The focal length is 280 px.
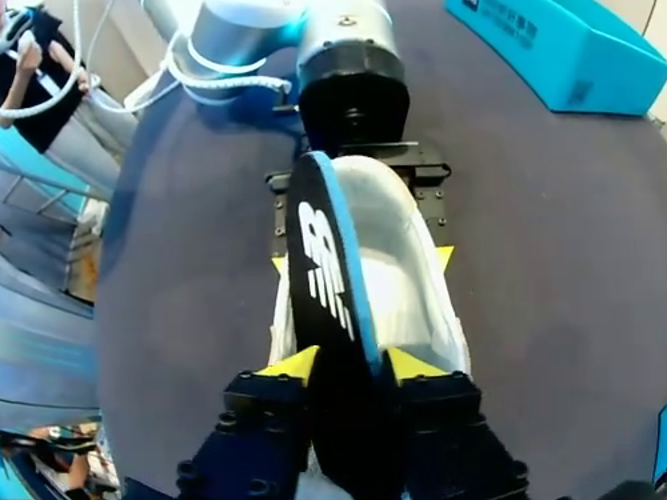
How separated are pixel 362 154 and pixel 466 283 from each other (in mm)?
129

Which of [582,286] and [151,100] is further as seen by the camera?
[151,100]

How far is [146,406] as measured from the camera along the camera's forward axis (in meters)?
0.21

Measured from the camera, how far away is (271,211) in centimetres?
26.1

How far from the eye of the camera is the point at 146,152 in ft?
1.15

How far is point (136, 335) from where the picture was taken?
241 mm

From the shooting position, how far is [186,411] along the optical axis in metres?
0.20

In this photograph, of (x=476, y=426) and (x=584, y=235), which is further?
(x=584, y=235)

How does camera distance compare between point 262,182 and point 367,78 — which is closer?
point 367,78

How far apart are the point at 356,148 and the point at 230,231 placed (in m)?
0.15

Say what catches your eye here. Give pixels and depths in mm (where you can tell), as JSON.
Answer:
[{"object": "insole", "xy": [328, 271], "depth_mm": 108}, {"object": "shoe", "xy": [415, 290]}]

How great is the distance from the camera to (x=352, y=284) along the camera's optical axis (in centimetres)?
9.7

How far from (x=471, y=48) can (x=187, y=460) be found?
2.057ft

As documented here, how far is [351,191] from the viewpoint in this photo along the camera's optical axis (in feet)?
0.41

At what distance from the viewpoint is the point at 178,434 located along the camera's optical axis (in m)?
0.20

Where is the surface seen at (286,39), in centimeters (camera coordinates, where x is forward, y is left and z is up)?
(23.2, 5.4, 22.0)

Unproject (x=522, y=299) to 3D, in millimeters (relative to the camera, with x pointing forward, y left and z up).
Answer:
(190, -154, -42)

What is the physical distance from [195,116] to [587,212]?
523mm
